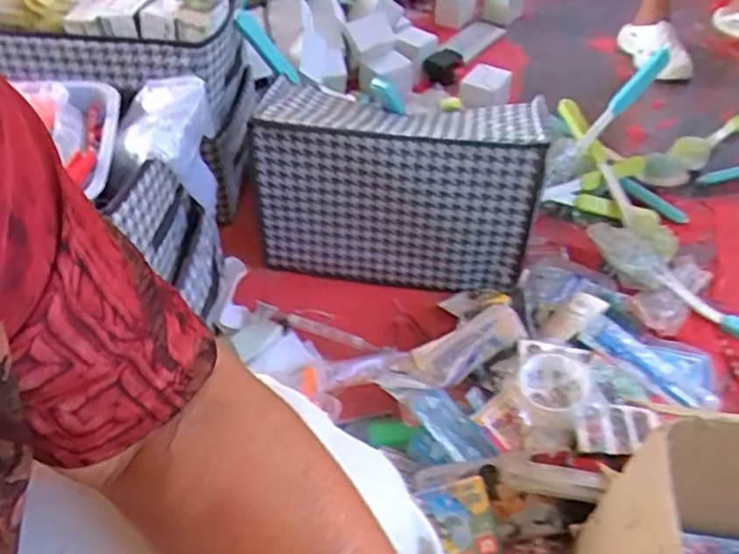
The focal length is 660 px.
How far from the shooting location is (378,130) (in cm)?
87.5

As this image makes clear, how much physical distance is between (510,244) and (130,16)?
2.065 feet

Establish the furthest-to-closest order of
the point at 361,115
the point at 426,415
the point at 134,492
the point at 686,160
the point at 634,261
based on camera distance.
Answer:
the point at 686,160 → the point at 634,261 → the point at 361,115 → the point at 426,415 → the point at 134,492

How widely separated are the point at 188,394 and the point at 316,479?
6.5 centimetres

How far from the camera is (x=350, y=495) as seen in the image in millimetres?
275

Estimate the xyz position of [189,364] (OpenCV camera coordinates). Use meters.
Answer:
(-0.076, 0.037, 0.278)

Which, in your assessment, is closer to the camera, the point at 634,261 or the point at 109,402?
the point at 109,402

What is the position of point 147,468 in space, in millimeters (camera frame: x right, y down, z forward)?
(-92, 79, 271)

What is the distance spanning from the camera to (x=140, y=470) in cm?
27.3

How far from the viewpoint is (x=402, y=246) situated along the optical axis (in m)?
0.991

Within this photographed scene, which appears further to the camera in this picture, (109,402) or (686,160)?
(686,160)

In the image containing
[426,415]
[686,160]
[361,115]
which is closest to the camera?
[426,415]

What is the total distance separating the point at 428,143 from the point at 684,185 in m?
0.647

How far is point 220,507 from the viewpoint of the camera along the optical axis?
256 mm

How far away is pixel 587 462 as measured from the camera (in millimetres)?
733

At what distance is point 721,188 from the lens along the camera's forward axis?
126.8 cm

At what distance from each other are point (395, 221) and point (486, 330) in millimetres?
219

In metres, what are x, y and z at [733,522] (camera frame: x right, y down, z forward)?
(0.352, 0.237, 0.636)

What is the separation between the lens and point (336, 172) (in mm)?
919

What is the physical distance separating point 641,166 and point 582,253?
29.3 cm

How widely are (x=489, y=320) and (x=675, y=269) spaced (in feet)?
1.288

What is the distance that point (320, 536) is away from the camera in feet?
0.833

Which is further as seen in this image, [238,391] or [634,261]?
[634,261]
